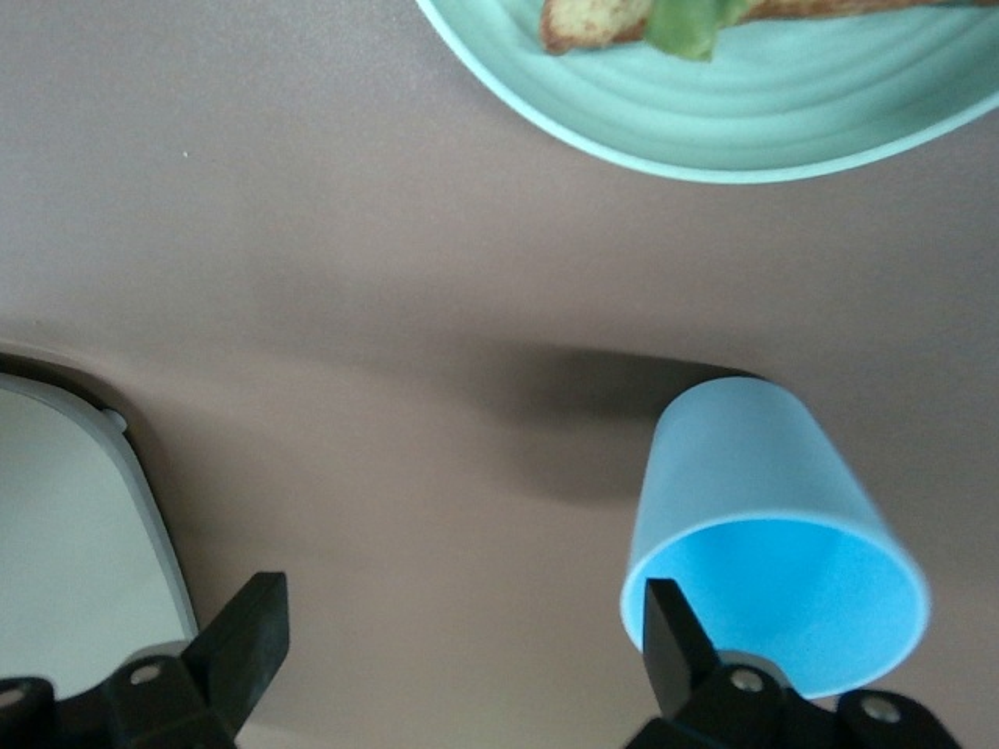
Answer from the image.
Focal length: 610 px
[request] Estimate how far the light-blue cup sits to the left or right of the gripper tips. Tell me briefly.
[reply] That's 110 millimetres right.
[request] Estimate how far the pale green bowl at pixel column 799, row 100 sits to the left or right of the gripper tips. Tell me briefly.
[reply] That's 91 millimetres right.
[request] how much up/down does the arm need to go, in the tool frame, to face the pale green bowl straight on
Tell me briefly.
[reply] Jog 138 millimetres up.
[request] With 22 millimetres more along my pointing direction, would I still be short of the light-blue cup? True or false?
[reply] true
[request] What's the approach distance from the fingertips to the pale green bowl? Tell me briefly.
[reply] Approximately 12 millimetres.
